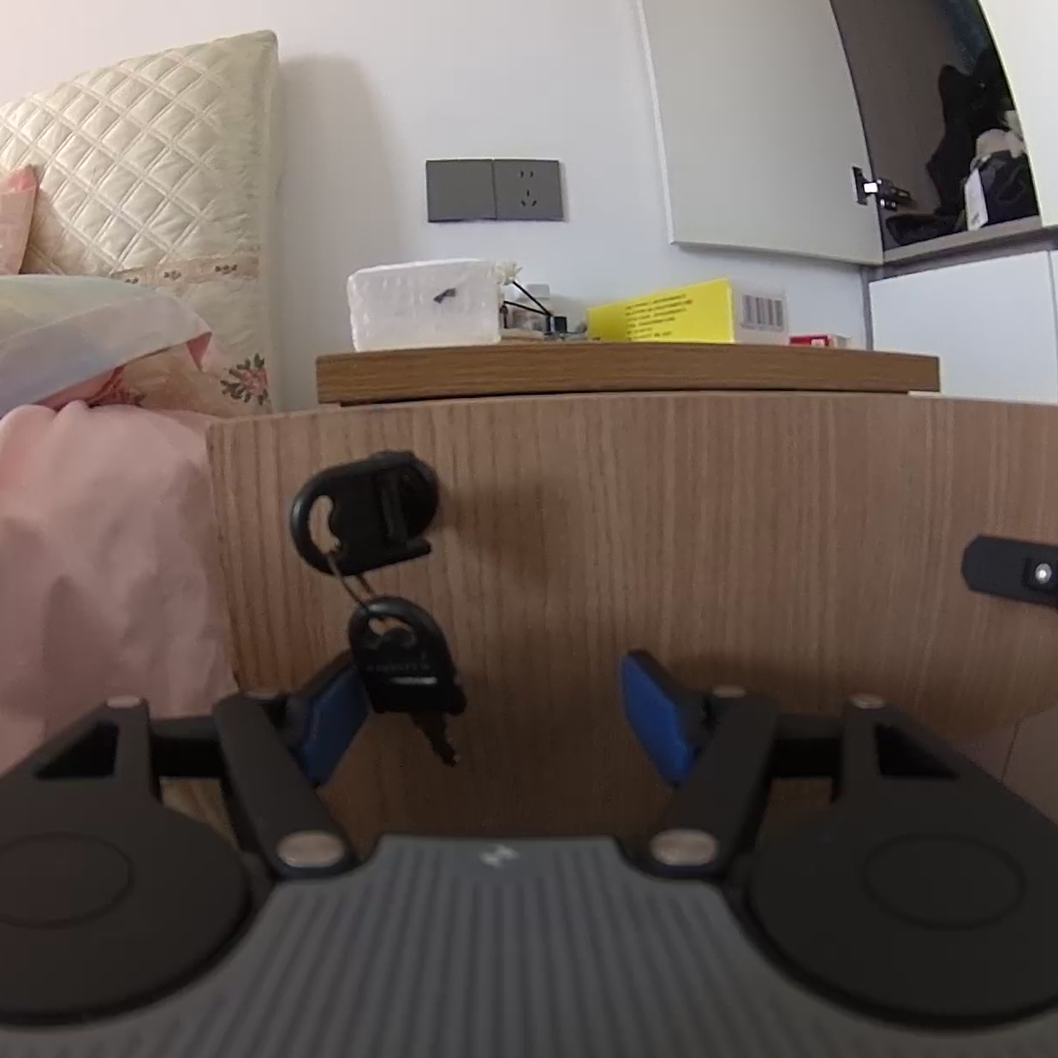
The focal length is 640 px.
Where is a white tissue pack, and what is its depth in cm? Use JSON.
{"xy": [448, 302], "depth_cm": 36.7}
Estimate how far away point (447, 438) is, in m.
0.159
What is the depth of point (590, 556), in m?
0.169
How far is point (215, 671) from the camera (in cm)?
29.8
